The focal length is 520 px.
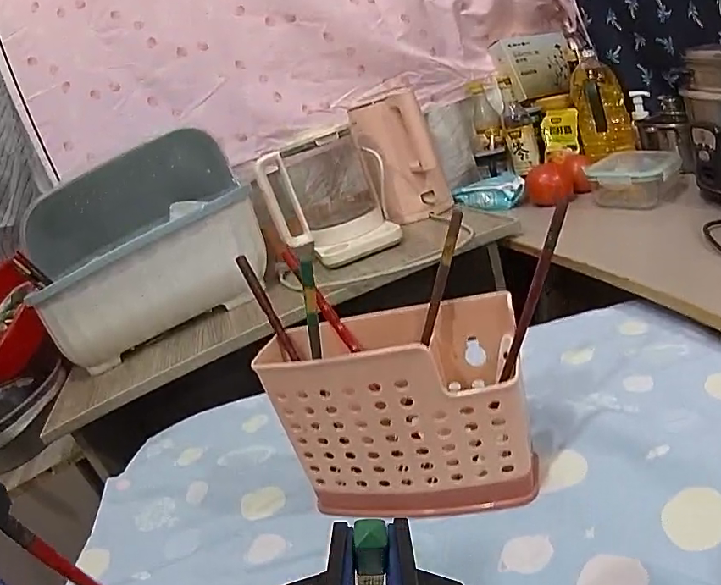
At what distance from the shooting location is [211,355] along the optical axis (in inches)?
28.22

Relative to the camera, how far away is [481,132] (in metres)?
1.18

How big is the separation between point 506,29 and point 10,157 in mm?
1152

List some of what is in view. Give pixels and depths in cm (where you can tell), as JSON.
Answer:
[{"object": "green chopstick", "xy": [371, 537]}, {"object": "basket", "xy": [401, 425], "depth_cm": 35.3}]

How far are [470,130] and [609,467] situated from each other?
3.244 ft

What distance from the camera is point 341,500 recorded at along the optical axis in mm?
403

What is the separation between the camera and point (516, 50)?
117.3 centimetres

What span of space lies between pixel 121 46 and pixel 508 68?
0.86m

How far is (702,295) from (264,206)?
0.69 m

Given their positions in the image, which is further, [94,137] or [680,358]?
[94,137]

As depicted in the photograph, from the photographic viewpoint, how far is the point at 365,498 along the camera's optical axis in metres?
0.39

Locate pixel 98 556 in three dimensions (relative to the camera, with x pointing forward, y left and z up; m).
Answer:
(0.442, 0.275, -0.256)

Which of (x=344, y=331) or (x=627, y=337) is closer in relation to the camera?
(x=344, y=331)

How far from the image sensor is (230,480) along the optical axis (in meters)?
0.50

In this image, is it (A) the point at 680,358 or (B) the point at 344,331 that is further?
(A) the point at 680,358

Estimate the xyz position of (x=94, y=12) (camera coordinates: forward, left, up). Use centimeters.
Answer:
(85.0, 51.8, 59.5)

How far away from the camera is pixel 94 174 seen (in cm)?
83.6

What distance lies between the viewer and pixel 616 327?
55.3cm
